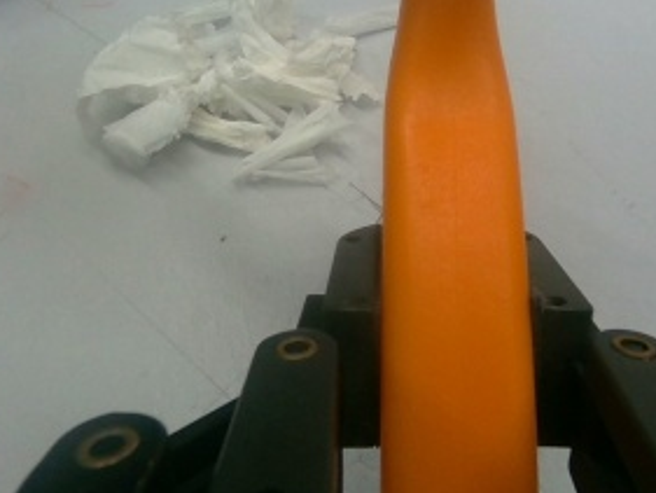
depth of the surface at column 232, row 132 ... 245 mm
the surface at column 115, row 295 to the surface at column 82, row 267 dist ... 23 mm
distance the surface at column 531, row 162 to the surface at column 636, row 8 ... 127 mm
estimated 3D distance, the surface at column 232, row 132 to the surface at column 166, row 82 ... 36 mm
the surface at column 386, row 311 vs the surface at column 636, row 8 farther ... the surface at column 636, row 8
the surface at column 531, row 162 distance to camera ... 221 mm
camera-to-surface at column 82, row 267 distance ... 234 mm
